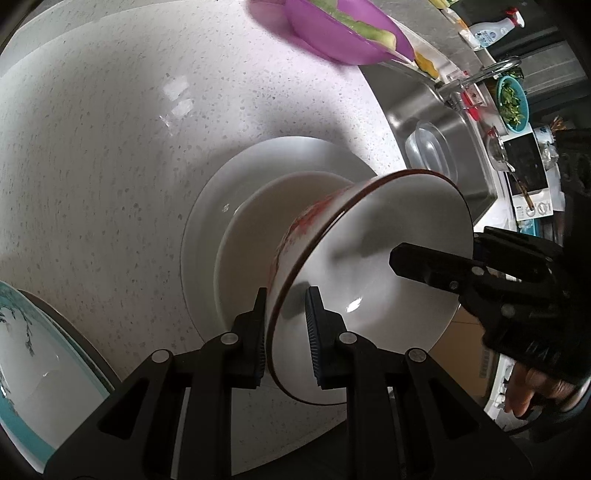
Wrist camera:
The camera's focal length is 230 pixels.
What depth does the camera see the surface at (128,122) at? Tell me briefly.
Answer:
Estimated at 125 millimetres.
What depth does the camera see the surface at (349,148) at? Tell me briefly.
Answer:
Estimated at 209 millimetres.
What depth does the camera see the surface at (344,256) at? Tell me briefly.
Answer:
Estimated at 127 millimetres.
